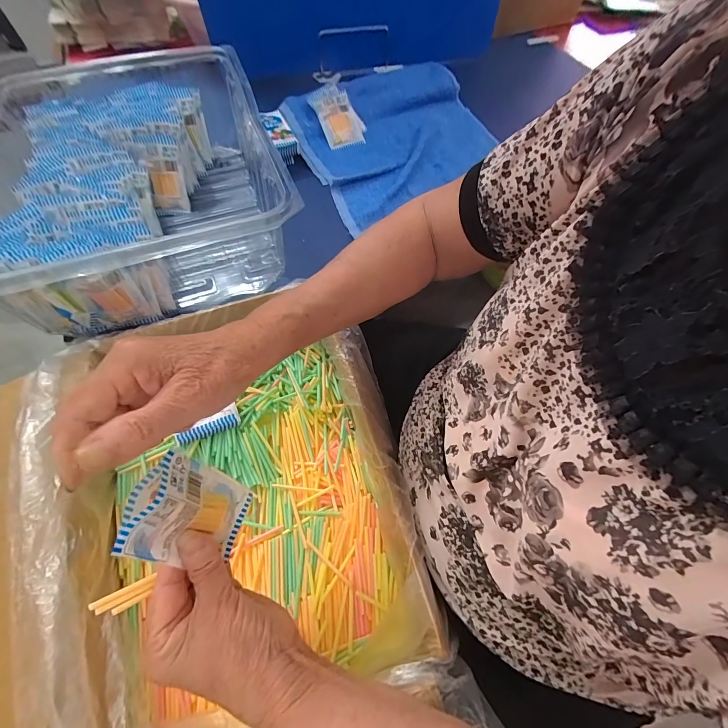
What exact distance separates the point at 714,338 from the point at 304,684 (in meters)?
0.283

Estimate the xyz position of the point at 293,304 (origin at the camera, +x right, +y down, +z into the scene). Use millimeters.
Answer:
(-53, -44, 264)

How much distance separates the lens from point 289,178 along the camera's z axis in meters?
0.400

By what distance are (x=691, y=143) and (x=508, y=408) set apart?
0.535 feet

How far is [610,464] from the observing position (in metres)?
0.177

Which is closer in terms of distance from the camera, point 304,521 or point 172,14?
point 304,521

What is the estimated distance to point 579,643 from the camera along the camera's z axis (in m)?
0.212

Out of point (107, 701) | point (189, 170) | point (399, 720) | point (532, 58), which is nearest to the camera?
point (399, 720)

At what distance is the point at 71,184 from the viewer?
457 millimetres

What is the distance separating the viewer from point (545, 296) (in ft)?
0.721

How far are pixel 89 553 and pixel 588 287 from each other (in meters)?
0.408

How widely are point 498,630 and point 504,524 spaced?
10.2 centimetres

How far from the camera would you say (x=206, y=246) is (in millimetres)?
498

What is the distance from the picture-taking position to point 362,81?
70.8cm

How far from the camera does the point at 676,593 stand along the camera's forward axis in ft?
0.497

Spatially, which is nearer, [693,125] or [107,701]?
[693,125]

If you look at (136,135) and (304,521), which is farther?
(136,135)

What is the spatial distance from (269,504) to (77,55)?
1189 millimetres

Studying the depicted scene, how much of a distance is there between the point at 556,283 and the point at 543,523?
14.4cm

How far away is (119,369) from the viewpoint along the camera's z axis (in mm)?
196

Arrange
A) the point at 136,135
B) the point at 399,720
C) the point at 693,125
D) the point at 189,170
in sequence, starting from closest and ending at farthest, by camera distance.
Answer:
the point at 693,125, the point at 399,720, the point at 136,135, the point at 189,170

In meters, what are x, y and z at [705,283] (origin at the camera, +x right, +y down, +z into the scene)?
(0.138, -0.032, 0.143)

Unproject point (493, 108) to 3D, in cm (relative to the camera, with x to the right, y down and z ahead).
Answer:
(34.5, -68.2, 94.4)
